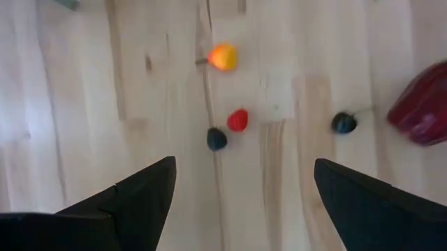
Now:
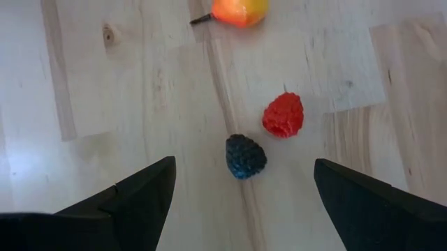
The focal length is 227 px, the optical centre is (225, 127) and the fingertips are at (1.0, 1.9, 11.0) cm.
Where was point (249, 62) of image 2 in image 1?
[225, 88]
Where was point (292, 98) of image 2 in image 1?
[243, 112]
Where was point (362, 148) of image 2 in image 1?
[278, 143]
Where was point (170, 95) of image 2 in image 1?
[181, 102]
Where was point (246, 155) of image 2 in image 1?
[217, 139]
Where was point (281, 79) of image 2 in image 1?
[240, 100]
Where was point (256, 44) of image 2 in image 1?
[230, 79]
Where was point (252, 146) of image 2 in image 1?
[221, 135]
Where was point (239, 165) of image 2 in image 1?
[213, 144]
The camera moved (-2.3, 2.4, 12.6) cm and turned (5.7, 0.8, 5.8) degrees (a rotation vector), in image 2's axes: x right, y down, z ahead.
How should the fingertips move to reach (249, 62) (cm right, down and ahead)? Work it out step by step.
Match in image 1: (225, 88)
Lens distortion: small
Corrected for the turn = (225, 88) rotated by (-5.7, -0.8, -5.8) degrees = (219, 111)
Shift in y = 111 − 62 = 49 px
Pixels from centre = 111 − 127 = -16 px
Depth = (focal length × move down − pixels from centre × move ahead) / shift = (227 × 2.4 − (-16) × 12.6) / 49 = (544.8 − (-201.6)) / 49 = 746.4 / 49 = 15.2 cm
Right of the camera = (x − centre x) × depth / focal length = (249 − 225) × 15.2 / 227 = 1.6 cm
Down from the camera = (y − centre y) × depth / focal length = (62 − 127) × 15.2 / 227 = -4.4 cm
Offset = (right, down, depth) − fingertips = (1.6, -4.4, 15.2) − (1.0, 1.9, 11.0) = (0.6, -6.3, 4.2) cm
Between the fingers? no
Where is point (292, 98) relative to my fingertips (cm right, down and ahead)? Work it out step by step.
Match in image 1: (243, 112)
Lens distortion: small
Corrected for the turn = (243, 112) rotated by (-5.7, -0.8, -5.8) degrees = (239, 133)
Shift in x = 239 − 292 = -53 px
Pixels from centre = 239 − 225 = 14 px
Depth = (focal length × move right − pixels from centre × move ahead) / shift = (227 × (-2.3) − 14 × 12.6) / (-53) = (-522.1 − 176.4) / (-53) = -698.5 / (-53) = 13.2 cm
Right of the camera = (x − centre x) × depth / focal length = (292 − 225) × 13.2 / 227 = 3.9 cm
Down from the camera = (y − centre y) × depth / focal length = (98 − 127) × 13.2 / 227 = -1.7 cm
Offset = (right, down, depth) − fingertips = (3.9, -1.7, 13.2) − (1.0, 1.9, 11.0) = (2.9, -3.6, 2.2) cm
Between the fingers? no
